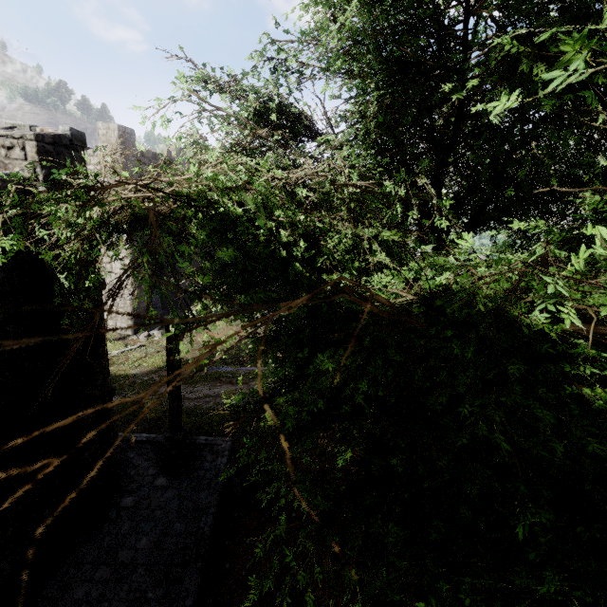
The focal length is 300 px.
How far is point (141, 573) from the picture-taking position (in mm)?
6855

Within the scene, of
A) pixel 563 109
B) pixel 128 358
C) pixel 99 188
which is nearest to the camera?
pixel 99 188

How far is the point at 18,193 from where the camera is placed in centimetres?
528

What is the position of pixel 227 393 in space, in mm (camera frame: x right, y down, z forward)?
(-3646, 4280, 14492)

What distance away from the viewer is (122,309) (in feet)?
64.4

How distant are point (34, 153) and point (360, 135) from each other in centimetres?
565

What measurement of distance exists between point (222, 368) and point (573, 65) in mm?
16912

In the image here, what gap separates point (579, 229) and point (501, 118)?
247cm

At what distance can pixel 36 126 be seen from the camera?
6.16 m

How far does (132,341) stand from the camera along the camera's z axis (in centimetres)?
1888

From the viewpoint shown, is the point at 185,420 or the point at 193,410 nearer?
the point at 185,420

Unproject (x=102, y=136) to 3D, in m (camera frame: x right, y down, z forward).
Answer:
(-10.93, -9.12, 16.53)

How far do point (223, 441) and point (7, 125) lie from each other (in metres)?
10.0

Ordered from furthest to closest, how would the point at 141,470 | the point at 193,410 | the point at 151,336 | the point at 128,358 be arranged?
the point at 151,336, the point at 128,358, the point at 193,410, the point at 141,470

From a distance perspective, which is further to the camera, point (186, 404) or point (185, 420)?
point (186, 404)

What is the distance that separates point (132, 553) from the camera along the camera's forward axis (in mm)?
7211

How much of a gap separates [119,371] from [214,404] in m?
5.93

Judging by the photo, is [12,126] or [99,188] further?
[12,126]

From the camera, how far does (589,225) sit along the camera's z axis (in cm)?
124

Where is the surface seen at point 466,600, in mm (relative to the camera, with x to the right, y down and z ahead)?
(1115, 2038, 2080)

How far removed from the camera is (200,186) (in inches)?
96.3

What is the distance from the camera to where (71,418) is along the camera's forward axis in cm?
51

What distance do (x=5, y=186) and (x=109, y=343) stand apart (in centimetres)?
1475
